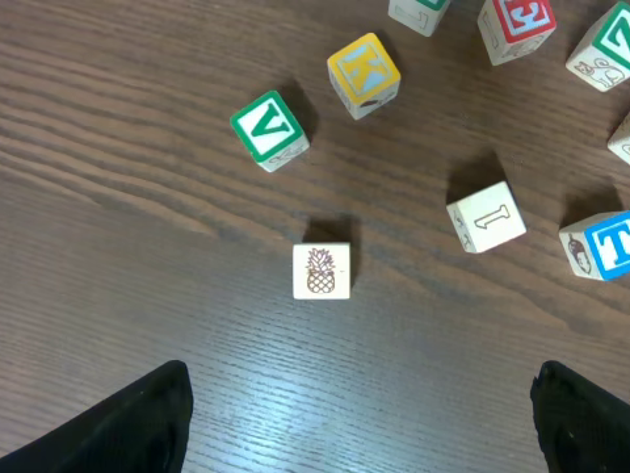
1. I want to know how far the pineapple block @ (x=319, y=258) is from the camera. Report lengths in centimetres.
approximately 22.8 centimetres
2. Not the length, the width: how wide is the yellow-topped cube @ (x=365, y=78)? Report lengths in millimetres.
approximately 33 millimetres
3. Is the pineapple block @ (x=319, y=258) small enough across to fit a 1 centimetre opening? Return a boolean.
false
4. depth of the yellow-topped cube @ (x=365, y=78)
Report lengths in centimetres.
approximately 22.8 centimetres
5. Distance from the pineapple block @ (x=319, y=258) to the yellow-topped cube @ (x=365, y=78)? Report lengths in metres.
approximately 0.099 metres
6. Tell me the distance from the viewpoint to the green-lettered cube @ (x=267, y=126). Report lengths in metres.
approximately 0.228 metres
